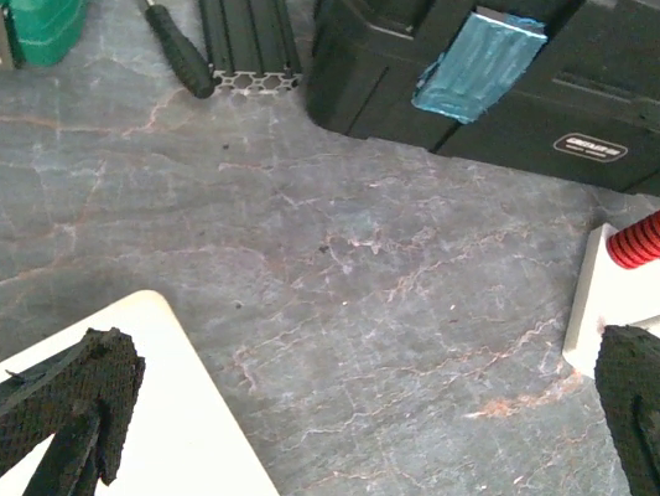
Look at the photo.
Prompt: To point the jaws dead-on at the black tool case seen at column 637, row 96, how much should they move horizontally and vertically in the end effector's frame? Report lengths in cm.
Response: 16.5 cm to the right, 0.4 cm up.

Prompt: find the forward offset of the black tool case seen at column 637, row 96 from the fingertips along the gripper's pointing direction
Report lengths in cm.
Response: 23.3 cm.

Prompt: If the gripper were to line up with the red coil spring seen at column 650, row 238, would it shift left or right?
Response: Right.

Prompt: how far forward along the tool axis is the red coil spring seen at column 650, row 238 relative to the finger tips
Report lengths in cm.
Response: 22.8 cm.

